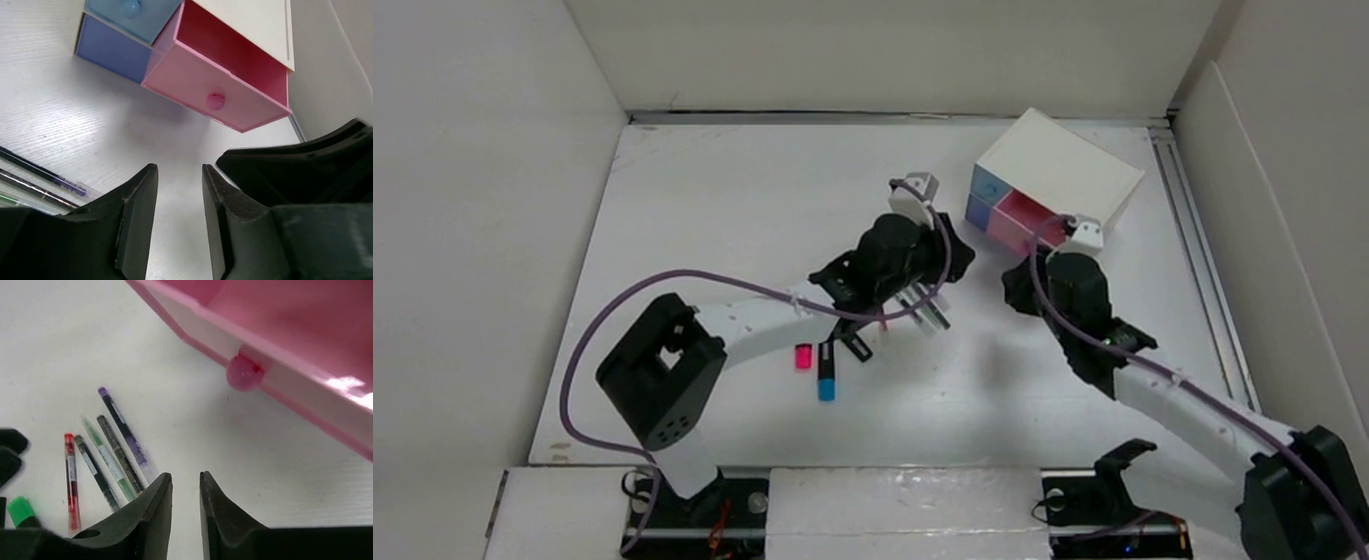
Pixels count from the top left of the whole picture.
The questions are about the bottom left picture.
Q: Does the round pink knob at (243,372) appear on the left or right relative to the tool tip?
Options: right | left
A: right
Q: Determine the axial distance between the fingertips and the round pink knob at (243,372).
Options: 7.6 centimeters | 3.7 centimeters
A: 3.7 centimeters
